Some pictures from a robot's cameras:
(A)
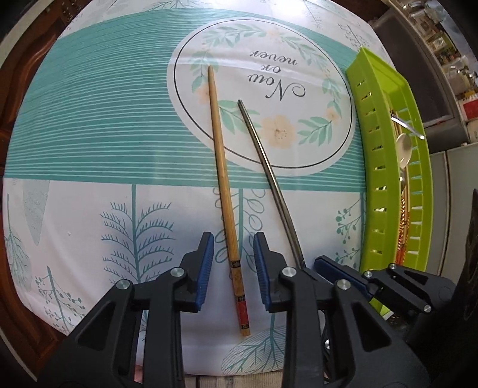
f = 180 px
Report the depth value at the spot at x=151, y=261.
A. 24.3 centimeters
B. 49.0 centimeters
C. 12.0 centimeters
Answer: C. 12.0 centimeters
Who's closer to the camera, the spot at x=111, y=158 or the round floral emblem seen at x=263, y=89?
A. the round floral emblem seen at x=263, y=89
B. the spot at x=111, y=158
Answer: B. the spot at x=111, y=158
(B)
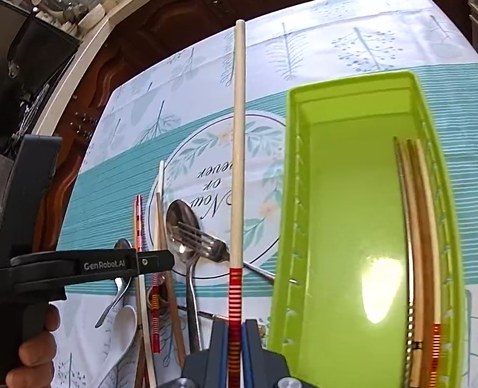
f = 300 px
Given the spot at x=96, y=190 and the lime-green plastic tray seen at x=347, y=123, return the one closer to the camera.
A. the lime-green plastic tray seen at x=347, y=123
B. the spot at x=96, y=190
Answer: A. the lime-green plastic tray seen at x=347, y=123
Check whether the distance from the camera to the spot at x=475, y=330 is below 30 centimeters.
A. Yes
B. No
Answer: A. Yes
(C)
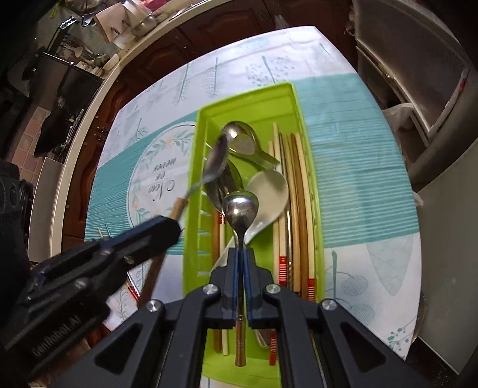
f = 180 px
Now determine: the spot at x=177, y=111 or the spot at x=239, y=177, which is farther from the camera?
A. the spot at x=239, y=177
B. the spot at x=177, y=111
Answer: B. the spot at x=177, y=111
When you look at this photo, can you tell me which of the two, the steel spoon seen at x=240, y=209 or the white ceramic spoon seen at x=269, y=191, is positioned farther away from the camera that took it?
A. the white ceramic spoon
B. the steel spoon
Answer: A. the white ceramic spoon
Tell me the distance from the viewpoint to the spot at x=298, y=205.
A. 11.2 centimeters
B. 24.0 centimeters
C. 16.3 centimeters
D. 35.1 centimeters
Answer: C. 16.3 centimeters
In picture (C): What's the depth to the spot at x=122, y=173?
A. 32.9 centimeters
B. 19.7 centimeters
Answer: A. 32.9 centimeters
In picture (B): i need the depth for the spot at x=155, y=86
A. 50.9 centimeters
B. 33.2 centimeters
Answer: A. 50.9 centimeters
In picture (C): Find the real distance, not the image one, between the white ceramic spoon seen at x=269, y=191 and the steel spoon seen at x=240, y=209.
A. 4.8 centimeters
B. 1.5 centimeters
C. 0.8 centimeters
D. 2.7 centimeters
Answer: A. 4.8 centimeters
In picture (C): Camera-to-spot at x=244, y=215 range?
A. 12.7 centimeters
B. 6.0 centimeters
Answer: A. 12.7 centimeters
